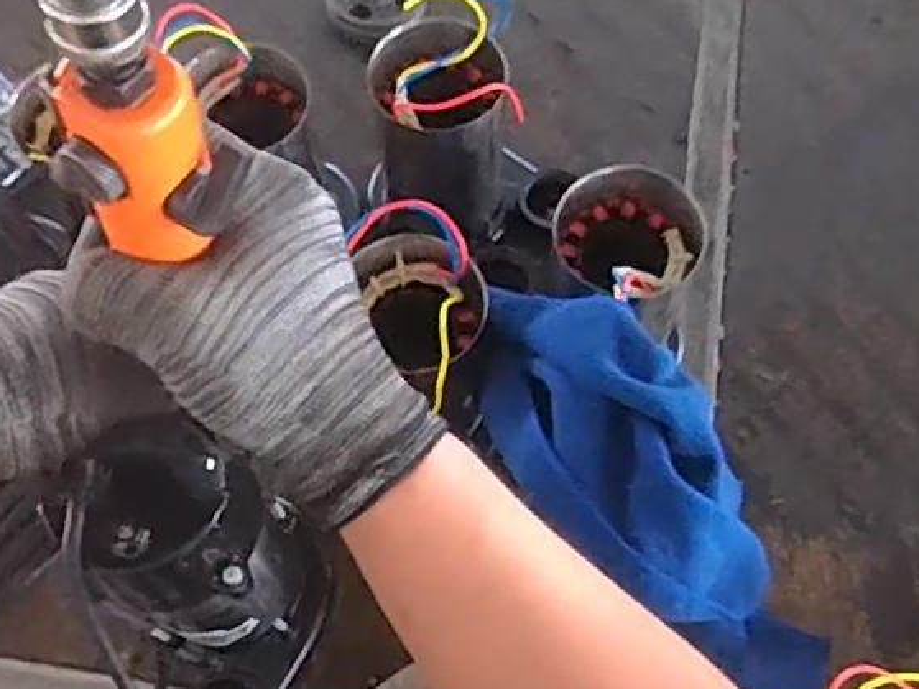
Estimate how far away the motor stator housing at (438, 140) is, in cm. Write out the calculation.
Edge pixels: (474, 26), (474, 249)
True size: about 16.3 cm
Size in the image = 249 - 26 = 223 px
Focal length: about 950 px
Distance from the camera = focal length * true size / size in the image = 950 * 16.3 / 223 = 69.4 cm
